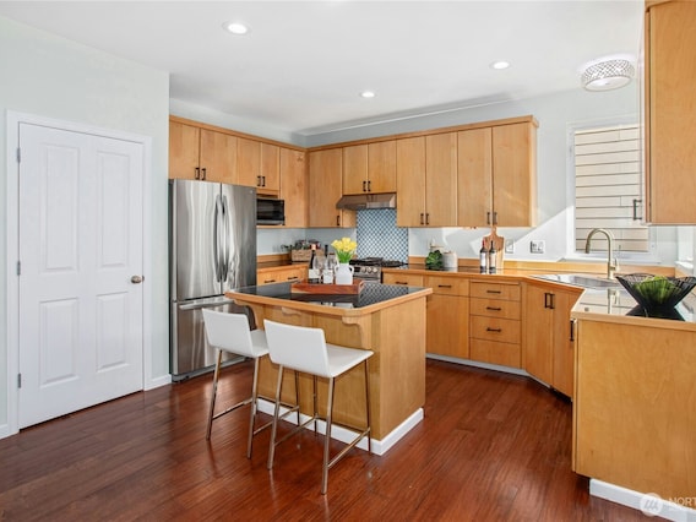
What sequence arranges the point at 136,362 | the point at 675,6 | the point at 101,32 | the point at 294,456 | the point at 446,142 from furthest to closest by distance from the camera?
the point at 446,142 > the point at 136,362 > the point at 101,32 > the point at 294,456 > the point at 675,6

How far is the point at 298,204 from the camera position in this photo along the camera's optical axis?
542 centimetres

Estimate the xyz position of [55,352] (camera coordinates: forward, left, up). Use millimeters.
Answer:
(2961, 2054, -643)

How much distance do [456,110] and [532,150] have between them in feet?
3.35

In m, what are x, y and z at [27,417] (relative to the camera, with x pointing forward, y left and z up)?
(2.82, 2.14, -1.05)

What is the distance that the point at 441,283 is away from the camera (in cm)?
414

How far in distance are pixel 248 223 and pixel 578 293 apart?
3.04m

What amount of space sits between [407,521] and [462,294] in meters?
2.47

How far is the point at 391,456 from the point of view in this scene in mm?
2390

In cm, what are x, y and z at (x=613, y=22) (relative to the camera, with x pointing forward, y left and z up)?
(263, -173, 155)

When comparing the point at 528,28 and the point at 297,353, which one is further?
the point at 528,28

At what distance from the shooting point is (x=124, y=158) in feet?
10.8

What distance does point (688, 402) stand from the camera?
69.7 inches

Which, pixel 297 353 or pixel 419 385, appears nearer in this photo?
pixel 297 353

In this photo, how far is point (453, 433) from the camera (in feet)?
8.76

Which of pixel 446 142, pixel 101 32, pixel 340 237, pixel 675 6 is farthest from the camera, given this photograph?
pixel 340 237

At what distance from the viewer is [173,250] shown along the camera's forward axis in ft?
11.9

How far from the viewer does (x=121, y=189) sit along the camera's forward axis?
3.30m

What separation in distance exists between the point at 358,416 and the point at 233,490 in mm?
799

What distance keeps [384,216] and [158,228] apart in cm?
266

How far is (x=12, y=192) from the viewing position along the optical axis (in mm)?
2714

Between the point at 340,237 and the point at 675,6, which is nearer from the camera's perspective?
the point at 675,6

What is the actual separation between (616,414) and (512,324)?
1.83 meters
